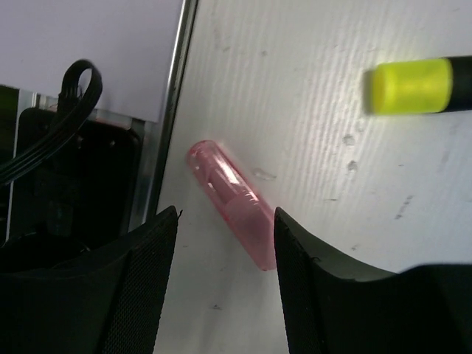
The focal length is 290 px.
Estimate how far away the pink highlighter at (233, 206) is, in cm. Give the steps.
Real span ≈ 2.5 cm
Opposite edges: (221, 215), (256, 191)
Apparent span = √((256 - 221)² + (215 - 191)²) = 42 px
Depth = focal length × real span / apparent span = 290 × 2.5 / 42 = 17.3 cm
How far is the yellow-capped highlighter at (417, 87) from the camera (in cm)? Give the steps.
Real span ≈ 2.6 cm
Opposite edges: (415, 60), (419, 113)
Apparent span = √((419 - 415)² + (113 - 60)²) = 53 px
Depth = focal length × real span / apparent span = 290 × 2.6 / 53 = 14.2 cm
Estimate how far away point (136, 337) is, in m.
0.090
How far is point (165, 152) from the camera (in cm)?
16.9
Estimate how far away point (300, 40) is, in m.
0.152
